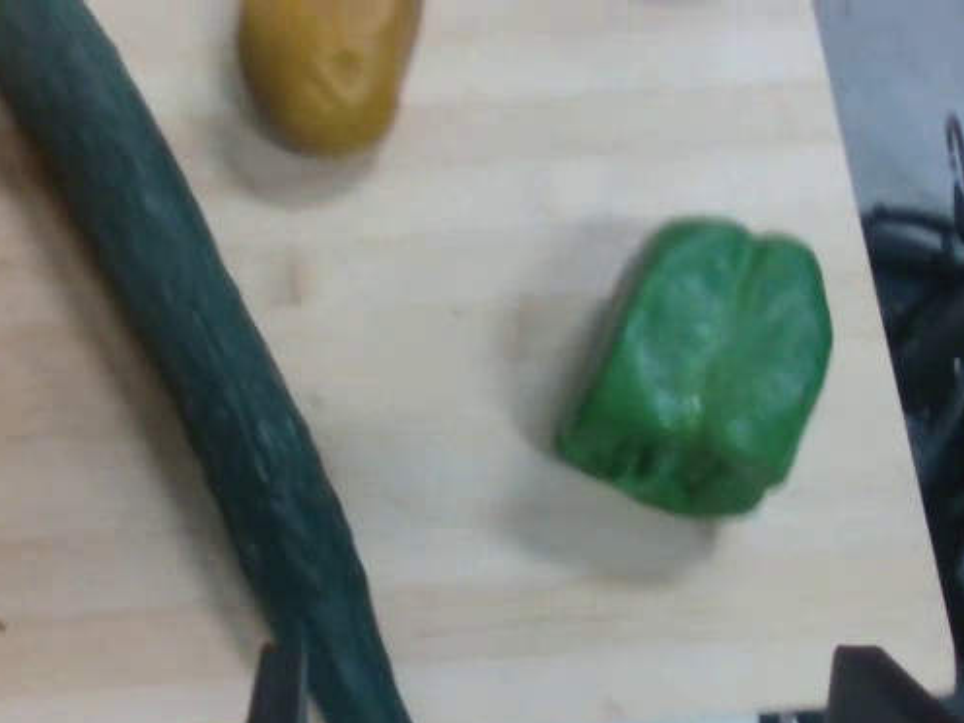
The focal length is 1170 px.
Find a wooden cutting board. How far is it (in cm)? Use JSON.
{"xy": [72, 622], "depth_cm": 36.2}
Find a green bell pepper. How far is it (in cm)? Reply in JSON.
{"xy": [688, 418], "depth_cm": 33.1}
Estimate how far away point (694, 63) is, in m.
0.42
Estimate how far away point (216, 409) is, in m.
0.35
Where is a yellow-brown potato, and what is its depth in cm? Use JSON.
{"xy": [321, 59], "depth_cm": 36.5}
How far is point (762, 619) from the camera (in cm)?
37.3
